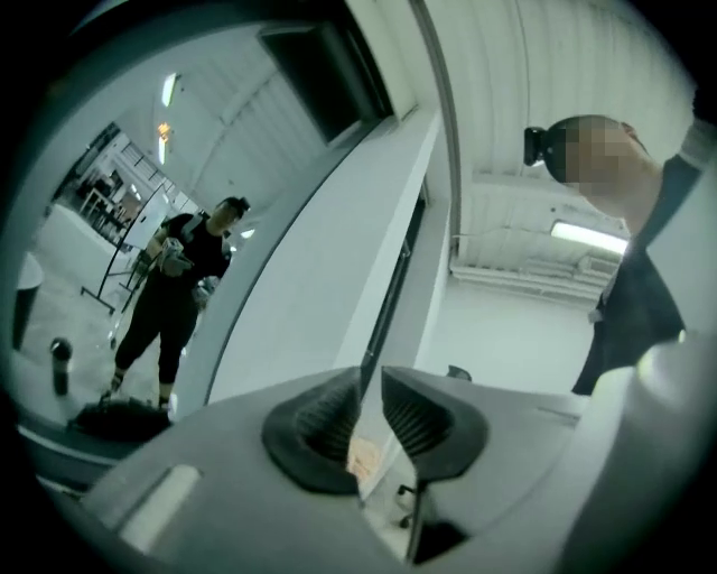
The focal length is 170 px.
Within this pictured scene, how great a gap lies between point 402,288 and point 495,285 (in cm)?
198.3

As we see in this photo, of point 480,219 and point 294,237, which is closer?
point 294,237

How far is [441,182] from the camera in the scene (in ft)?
3.857

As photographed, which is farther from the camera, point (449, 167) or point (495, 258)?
point (495, 258)

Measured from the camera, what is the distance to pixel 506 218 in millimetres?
1424

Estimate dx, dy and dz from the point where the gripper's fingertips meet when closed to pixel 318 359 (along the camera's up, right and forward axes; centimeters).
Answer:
(-6.5, -7.8, 14.0)

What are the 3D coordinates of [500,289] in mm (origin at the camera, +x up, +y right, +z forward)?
(-78, 2042, 2115)

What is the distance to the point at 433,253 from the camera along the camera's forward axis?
1.147m

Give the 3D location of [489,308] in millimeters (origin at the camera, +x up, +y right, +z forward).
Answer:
(-350, 1809, 2091)

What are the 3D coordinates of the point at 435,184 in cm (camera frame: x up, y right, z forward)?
(83.1, 59.5, 121.7)

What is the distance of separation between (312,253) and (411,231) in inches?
43.56

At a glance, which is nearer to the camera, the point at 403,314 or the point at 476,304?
the point at 403,314

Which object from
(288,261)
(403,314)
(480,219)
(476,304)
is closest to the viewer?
(288,261)

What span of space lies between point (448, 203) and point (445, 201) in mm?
39

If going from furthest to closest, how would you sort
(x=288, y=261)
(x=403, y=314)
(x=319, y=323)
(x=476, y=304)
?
(x=476, y=304) > (x=403, y=314) > (x=288, y=261) > (x=319, y=323)

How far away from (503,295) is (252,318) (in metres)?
2.909

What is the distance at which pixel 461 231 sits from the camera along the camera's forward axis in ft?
5.537

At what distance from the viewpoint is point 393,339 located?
0.978 m

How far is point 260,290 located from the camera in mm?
405

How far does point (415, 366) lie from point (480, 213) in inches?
67.91

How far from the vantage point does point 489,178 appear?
1.114 metres

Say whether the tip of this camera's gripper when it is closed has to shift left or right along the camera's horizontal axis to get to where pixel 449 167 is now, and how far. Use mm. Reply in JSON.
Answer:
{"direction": "right", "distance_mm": 695}

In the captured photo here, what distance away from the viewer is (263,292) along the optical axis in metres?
0.395

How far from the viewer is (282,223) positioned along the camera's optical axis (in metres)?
0.532

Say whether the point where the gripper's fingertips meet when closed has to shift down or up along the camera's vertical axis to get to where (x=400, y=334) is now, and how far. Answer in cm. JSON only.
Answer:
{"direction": "down", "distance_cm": 24.8}

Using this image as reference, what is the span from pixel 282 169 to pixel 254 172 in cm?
58.6

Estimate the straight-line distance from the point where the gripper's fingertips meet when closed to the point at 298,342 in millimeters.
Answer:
214
